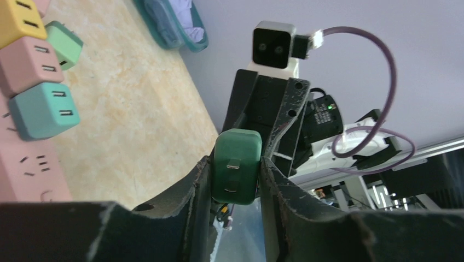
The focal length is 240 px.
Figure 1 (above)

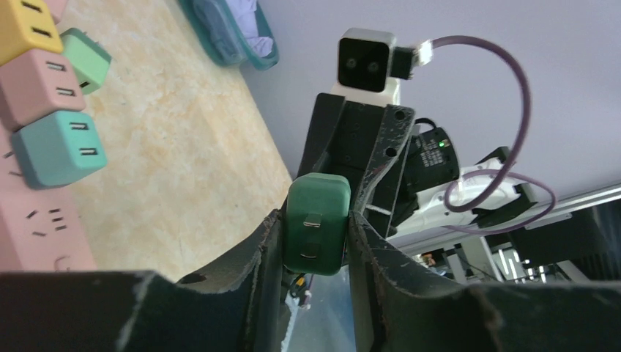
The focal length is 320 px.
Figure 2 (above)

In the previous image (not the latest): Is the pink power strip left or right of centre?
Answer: left
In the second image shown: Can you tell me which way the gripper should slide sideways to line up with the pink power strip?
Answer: left
